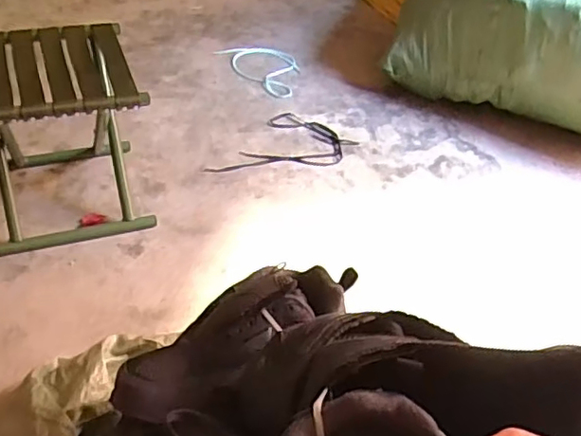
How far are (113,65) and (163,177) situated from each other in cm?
31.4

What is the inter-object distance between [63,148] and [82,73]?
1.254 ft

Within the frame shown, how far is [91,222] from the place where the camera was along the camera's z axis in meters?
1.125

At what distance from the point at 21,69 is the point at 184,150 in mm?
424

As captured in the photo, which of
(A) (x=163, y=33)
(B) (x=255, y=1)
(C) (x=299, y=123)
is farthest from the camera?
(B) (x=255, y=1)

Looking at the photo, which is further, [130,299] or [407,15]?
[407,15]

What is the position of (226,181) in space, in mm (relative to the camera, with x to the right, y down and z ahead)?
(-141, -80, 1274)

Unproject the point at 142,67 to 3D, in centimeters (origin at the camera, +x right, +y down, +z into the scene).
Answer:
(-40.2, -40.9, 157.6)

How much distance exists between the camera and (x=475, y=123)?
1.567 meters

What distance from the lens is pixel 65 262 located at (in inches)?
41.14

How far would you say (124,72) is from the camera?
97.7cm

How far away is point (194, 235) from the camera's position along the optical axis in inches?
44.77

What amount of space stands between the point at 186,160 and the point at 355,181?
383 mm

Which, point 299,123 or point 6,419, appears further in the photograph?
point 299,123

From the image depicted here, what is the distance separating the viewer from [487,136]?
4.997ft

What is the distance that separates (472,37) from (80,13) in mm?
1163

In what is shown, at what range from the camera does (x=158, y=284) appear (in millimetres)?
1030

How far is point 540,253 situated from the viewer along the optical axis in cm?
133.6

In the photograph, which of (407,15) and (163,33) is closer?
(407,15)

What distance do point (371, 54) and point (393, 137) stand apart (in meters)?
0.396

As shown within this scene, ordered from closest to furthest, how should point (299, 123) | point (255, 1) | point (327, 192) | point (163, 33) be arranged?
point (327, 192) → point (299, 123) → point (163, 33) → point (255, 1)

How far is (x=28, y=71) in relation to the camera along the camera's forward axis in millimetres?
970

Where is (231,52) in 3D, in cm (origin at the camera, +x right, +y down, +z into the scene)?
(-16.9, -47.4, 167.4)
